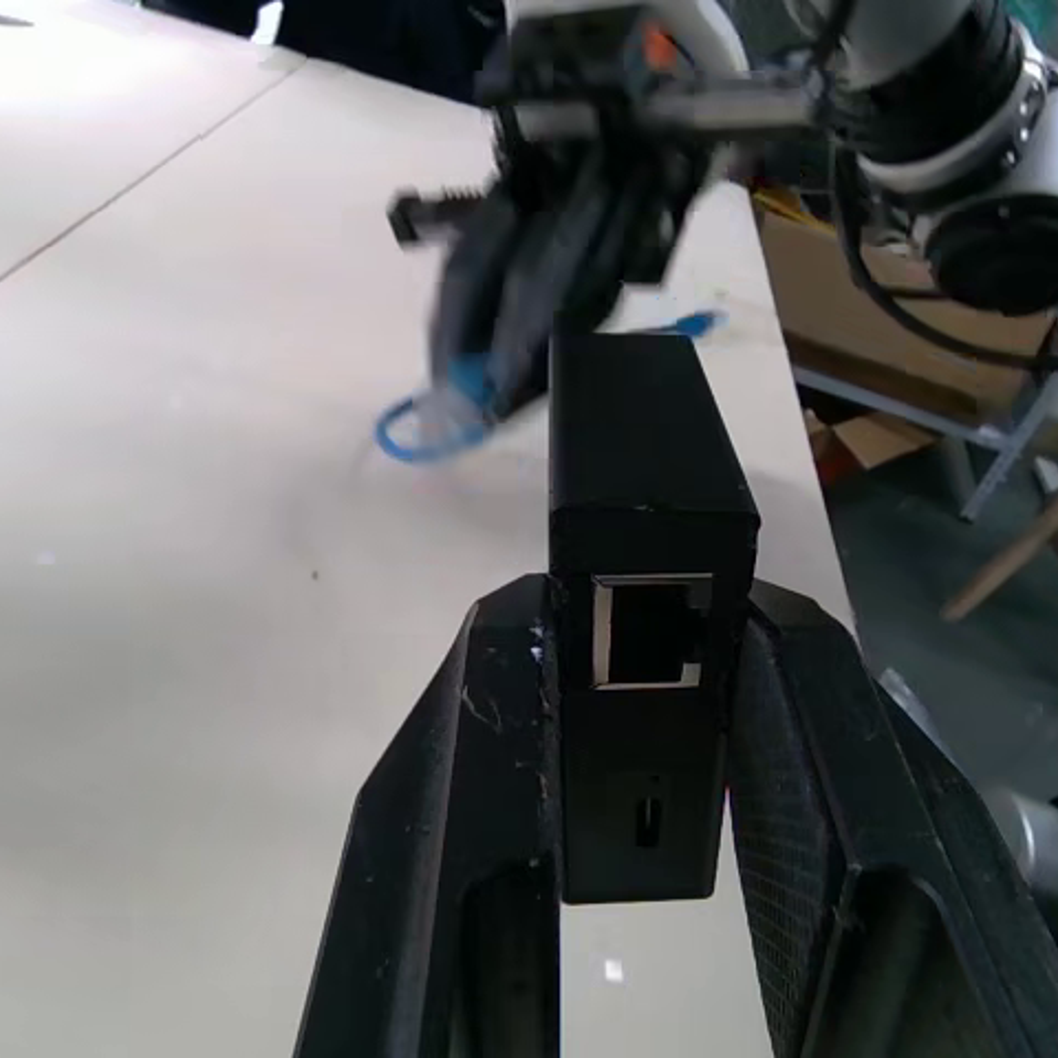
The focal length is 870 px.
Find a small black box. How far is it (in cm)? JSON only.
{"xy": [653, 519], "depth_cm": 8.2}
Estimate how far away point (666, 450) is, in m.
0.09
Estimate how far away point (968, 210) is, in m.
0.29
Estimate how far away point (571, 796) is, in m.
0.09
